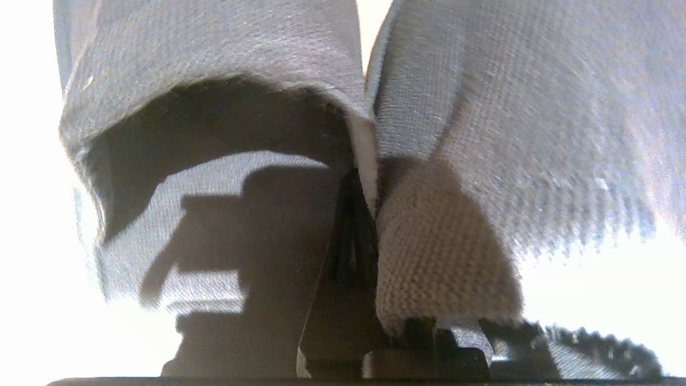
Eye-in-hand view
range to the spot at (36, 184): 0.127 metres.
